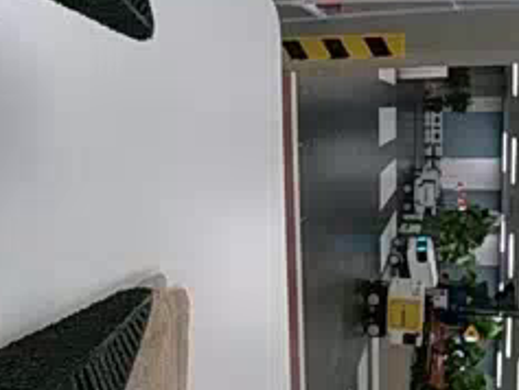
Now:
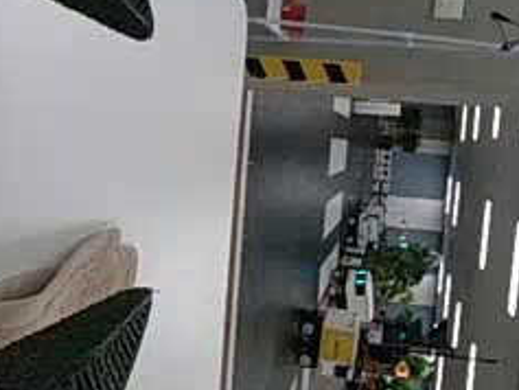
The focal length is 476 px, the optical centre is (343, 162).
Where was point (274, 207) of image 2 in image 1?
[328, 181]
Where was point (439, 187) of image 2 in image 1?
[494, 145]
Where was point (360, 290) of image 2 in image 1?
[422, 257]
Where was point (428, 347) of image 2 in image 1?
[495, 309]
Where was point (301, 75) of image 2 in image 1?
[342, 52]
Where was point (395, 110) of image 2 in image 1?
[442, 72]
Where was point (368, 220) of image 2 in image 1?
[424, 185]
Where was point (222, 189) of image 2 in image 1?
[270, 213]
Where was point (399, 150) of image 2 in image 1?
[449, 111]
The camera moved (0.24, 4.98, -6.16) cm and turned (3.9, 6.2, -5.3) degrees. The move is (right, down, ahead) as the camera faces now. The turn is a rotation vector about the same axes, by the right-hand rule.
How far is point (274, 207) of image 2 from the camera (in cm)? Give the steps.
Match in image 1: (328, 181)
Lens distortion: small
Corrected for the turn = (328, 181) rotated by (-3.9, -6.2, 5.3) degrees = (273, 210)
Shift in y = 210 - 207 = 3 px, too small to triangulate
Estimated depth ≈ 406.2 cm
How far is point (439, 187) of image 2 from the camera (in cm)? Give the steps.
Match in image 1: (494, 145)
Lens distortion: small
Corrected for the turn = (494, 145) rotated by (-3.9, -6.2, 5.3) degrees = (439, 189)
Shift in y = 189 - 187 = 2 px, too small to triangulate
Estimated depth ≈ 1225.3 cm
